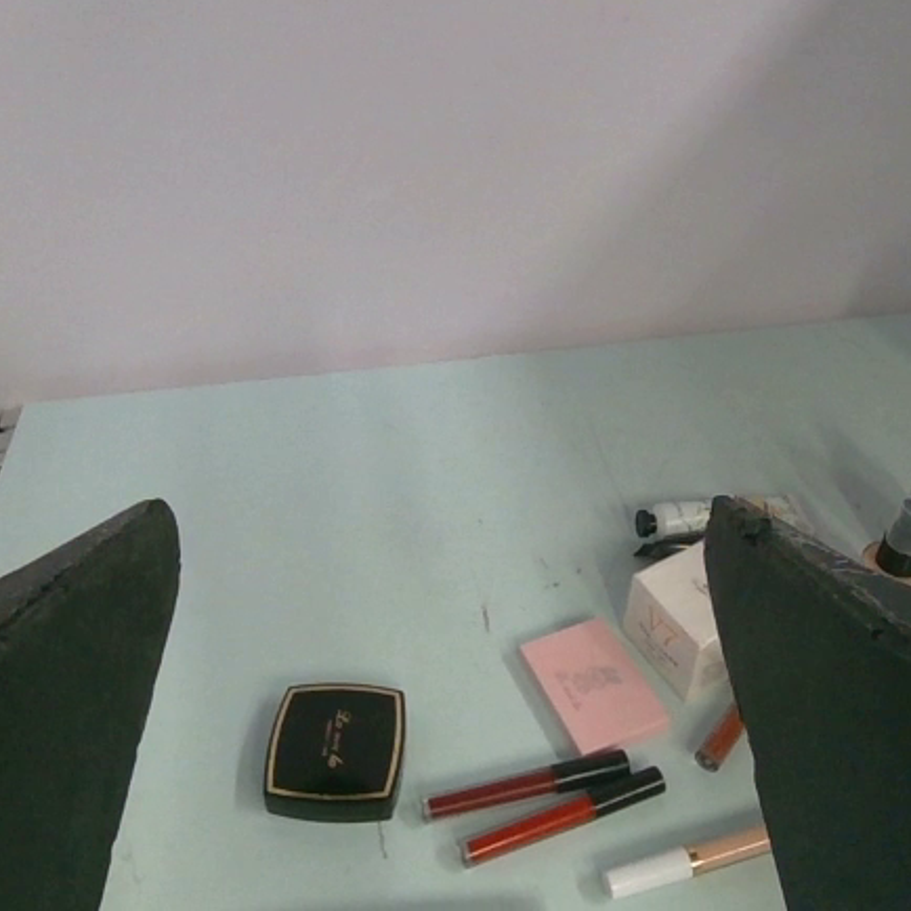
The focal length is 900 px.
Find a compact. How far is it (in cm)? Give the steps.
Pixel: (343, 721)
Edges: (334, 685), (334, 821)
Apparent size = 821 - 685 = 136 px
Real size ≈ 6.7 cm
Distance from the camera = focal length * real size / apparent size = 900 * 6.7 / 136 = 44.3 cm
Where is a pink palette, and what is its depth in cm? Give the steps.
Pixel: (590, 679)
Edges: (563, 629), (629, 744)
Apparent size = sqrt((629 - 563)^2 + (744 - 629)^2) = 133 px
Real size ≈ 7.2 cm
Distance from the camera = focal length * real size / apparent size = 900 * 7.2 / 133 = 48.7 cm
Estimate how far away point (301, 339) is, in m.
0.715
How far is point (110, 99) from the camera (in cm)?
59.0
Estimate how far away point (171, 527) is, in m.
0.149
